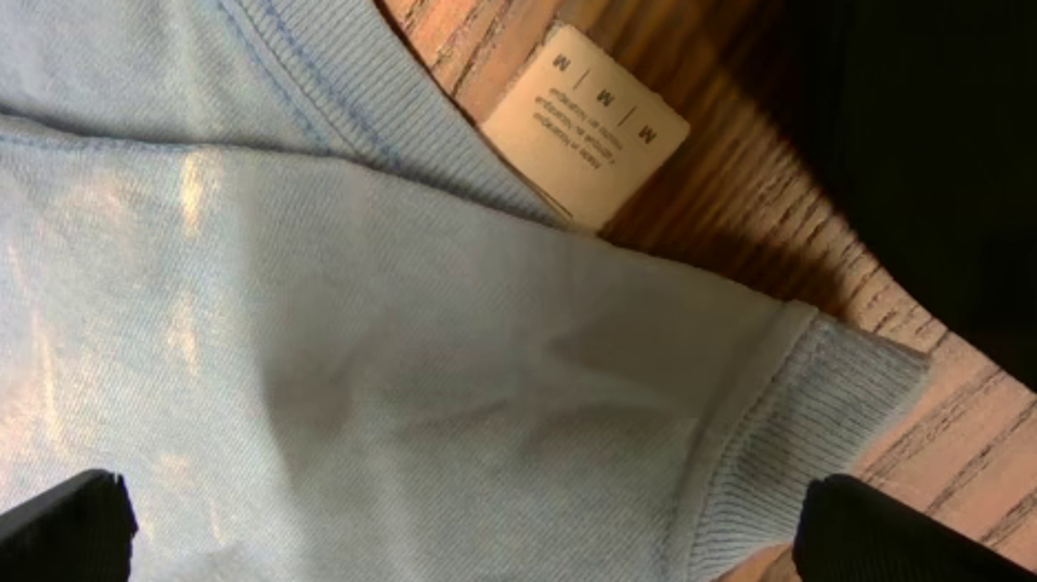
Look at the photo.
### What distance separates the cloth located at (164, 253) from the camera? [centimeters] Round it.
13 centimeters

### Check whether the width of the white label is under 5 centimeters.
Yes

